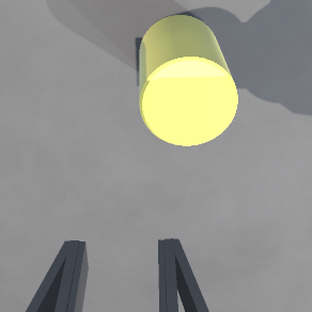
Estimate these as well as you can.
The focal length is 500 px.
what is distance of the cylinder at (185, 82) to the camera
Answer in mm.
Answer:
roughly 192 millimeters
Between the cylinder at (185, 82) and the point at (269, 172), how far is it? Answer in mm.
Answer:
roughly 115 millimeters
What's the camera depth reading for the point at (93, 87)? Answer in mm.
Answer:
roughly 255 millimeters
How far off is the point at (131, 160) from whoever took this picture? Answer in mm.
Answer:
roughly 279 millimeters
